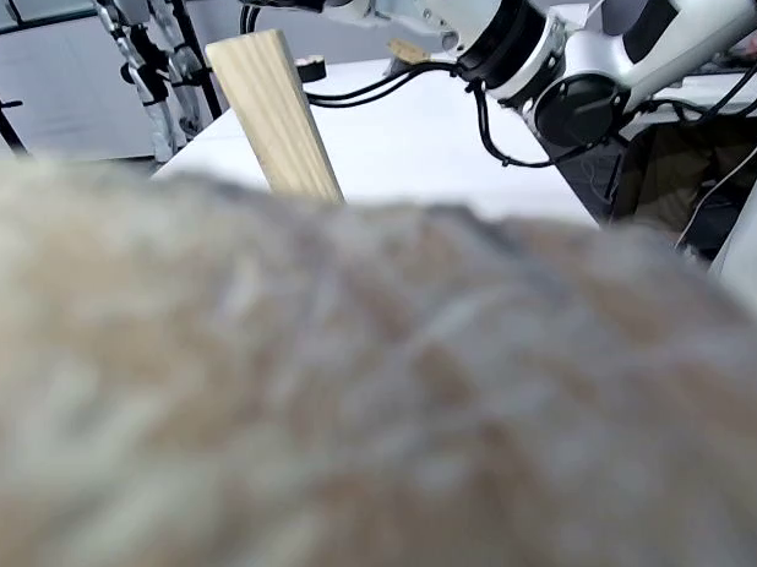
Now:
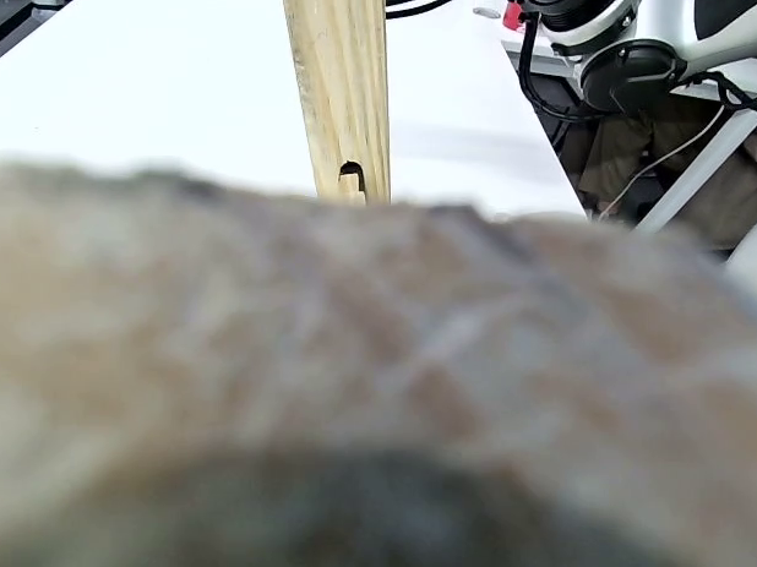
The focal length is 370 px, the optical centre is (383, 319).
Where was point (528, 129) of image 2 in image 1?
[547, 179]
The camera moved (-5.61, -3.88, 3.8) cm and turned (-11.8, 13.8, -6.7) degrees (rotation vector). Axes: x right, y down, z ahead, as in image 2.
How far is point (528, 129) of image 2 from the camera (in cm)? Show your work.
Match in image 1: (547, 179)
Lens distortion: small
With the camera's turn undone = (547, 179) rotated by (11.8, -13.8, 6.7) degrees = (479, 116)
Shift in x = 479 - 528 = -49 px
Pixels from centre = 479 - 383 = 96 px
Depth = (focal length * move right - pixels from centre * move ahead) / shift = (370 * (-5.61) - 96 * 3.8) / (-49) = (-2075.7 - 364.8) / (-49) = -2440.5 / (-49) = 49.8 cm
